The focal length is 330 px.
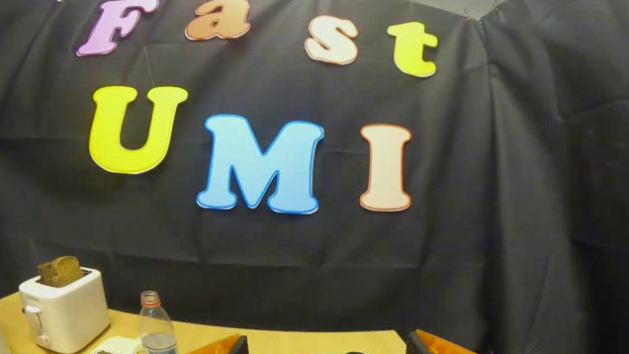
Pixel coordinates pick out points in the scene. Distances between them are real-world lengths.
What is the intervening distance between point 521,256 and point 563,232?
154mm

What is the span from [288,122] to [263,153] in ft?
0.467

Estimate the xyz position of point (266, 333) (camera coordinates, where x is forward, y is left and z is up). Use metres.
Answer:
(0.719, 0.128, -0.452)

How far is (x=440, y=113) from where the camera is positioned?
3.488ft

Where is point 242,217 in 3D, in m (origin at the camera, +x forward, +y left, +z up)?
(0.963, 0.223, -0.138)

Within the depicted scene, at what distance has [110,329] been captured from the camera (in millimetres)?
596

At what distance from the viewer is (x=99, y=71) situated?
917 mm

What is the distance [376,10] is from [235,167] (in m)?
0.925

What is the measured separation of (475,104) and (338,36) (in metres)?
0.583

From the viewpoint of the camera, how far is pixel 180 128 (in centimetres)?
95.4

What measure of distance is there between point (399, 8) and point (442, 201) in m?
0.946

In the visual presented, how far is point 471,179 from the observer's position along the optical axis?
38.96 inches

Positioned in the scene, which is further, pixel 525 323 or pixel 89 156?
pixel 89 156

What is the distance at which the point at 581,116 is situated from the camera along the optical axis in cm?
61.3

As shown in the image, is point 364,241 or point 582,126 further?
point 364,241

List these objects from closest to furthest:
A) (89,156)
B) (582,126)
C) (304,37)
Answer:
(582,126) → (89,156) → (304,37)

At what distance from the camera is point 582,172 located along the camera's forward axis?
608 mm

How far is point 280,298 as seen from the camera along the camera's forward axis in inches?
37.12

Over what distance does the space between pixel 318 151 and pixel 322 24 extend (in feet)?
1.903

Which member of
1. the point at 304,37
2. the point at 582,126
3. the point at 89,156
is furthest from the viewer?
the point at 304,37

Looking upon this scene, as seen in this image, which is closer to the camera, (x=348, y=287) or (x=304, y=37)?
(x=348, y=287)

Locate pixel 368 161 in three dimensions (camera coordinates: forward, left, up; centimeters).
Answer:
(103.3, -17.6, 5.8)

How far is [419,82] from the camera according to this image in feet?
3.626
